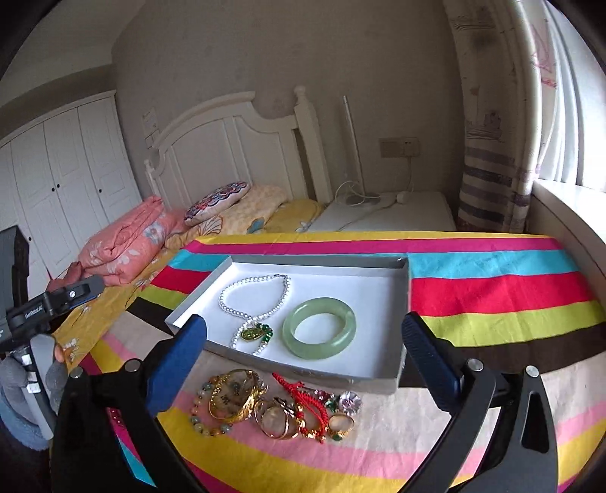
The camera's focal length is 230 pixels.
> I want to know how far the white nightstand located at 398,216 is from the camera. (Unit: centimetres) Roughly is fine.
77 centimetres
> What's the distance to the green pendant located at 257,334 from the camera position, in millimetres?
256 millimetres
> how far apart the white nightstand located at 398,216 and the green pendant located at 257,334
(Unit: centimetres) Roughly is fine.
68 centimetres
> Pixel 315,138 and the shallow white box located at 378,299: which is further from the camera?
pixel 315,138
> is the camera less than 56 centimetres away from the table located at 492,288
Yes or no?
yes
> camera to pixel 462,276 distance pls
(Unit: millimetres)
261 millimetres
